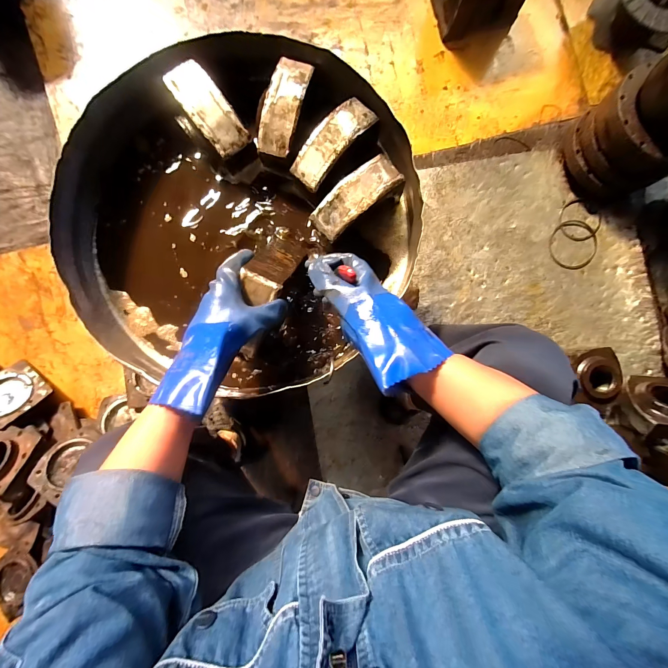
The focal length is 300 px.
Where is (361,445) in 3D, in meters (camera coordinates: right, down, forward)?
(0.072, 0.296, 0.798)

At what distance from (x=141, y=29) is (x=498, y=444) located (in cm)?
137.4

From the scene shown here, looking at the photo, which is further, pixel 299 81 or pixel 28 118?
pixel 28 118

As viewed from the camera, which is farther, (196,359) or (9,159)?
(9,159)

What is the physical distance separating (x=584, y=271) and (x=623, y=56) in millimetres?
699

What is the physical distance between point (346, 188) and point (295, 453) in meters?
0.64

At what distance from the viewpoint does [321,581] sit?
23.8 cm

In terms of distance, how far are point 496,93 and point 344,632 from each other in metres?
1.21

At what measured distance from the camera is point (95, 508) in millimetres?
274

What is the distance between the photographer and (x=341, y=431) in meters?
0.79

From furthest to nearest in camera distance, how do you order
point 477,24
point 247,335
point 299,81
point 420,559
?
point 477,24 > point 299,81 > point 247,335 > point 420,559

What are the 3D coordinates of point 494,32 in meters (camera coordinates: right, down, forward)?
(0.477, -0.894, 0.890)

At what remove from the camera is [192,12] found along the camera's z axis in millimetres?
881

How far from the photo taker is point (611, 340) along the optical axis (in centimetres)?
76.4

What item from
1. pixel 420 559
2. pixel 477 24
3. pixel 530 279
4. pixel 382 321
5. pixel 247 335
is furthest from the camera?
pixel 477 24

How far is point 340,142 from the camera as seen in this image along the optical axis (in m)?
0.46

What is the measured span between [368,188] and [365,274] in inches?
6.63

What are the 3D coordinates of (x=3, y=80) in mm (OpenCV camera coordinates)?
(-930, -712, 842)

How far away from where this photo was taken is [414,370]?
306 mm

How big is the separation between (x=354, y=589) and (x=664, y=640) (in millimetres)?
172

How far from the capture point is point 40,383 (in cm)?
78.1

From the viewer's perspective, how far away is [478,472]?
349 mm

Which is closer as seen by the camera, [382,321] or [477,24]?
[382,321]
